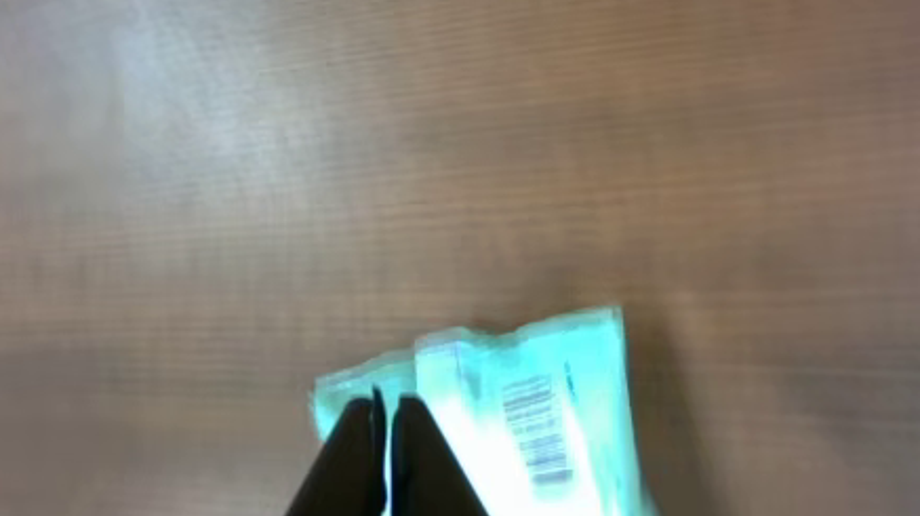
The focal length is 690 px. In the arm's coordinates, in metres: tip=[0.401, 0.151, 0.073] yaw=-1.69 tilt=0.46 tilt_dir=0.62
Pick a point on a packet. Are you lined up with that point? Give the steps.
Packet: at (523, 390)
Spot straight below the gripper: (496, 284)
Error right in the picture: about 0.009 m
Error up in the picture: about -0.020 m
Picture right, in the arm's axes = (cos(yaw), sin(yaw)) = (cos(-1.69), sin(-1.69)) = (-0.119, -0.993)
Picture up, in the arm's axes = (-sin(yaw), cos(yaw)) = (0.993, -0.119)
Move = error right * picture right + error up * picture up = 0.009 * (-0.119, -0.993) + (-0.020) * (0.993, -0.119) = (-0.021, -0.007) m
Goal = tip + move = (0.401, 0.151) + (-0.021, -0.007) = (0.380, 0.144) m
Length of the move = sqrt((-0.021)^2 + (-0.007)^2) = 0.022 m
Lined up (within 0.02 m)? 0.022 >= 0.02, so no
